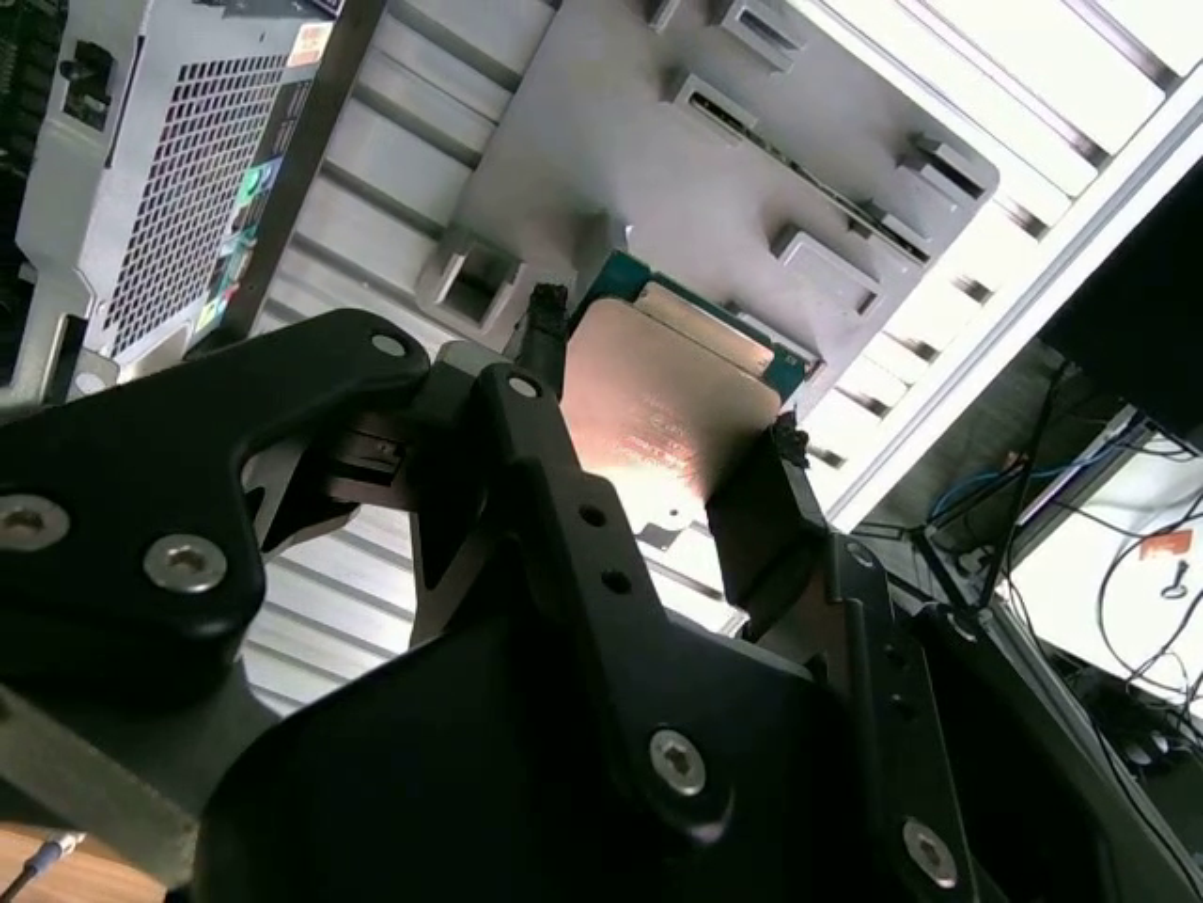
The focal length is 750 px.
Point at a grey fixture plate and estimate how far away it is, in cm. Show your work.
Pixel: (604, 136)
Edges: (529, 70), (920, 276)
Size in pixels = sqrt((920 - 529)**2 + (276 - 70)**2) = 442 px
Real size ~ 21.4 cm
Distance from the camera = focal length * real size / size in pixels = 750 * 21.4 / 442 = 36.3 cm
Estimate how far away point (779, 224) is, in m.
0.364
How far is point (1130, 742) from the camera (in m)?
1.734
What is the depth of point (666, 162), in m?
0.350
